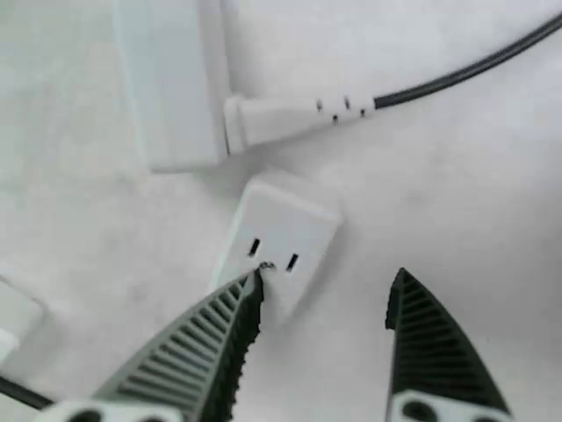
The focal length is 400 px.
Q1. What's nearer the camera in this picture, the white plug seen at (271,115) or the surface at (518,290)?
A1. white plug seen at (271,115)

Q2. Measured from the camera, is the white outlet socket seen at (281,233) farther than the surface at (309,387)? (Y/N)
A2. N

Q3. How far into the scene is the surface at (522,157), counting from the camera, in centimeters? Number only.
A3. 11.5

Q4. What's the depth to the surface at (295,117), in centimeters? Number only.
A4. 10.5

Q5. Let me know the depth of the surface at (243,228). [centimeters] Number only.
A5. 12.4

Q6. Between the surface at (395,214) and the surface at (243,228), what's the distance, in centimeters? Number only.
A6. 4.7

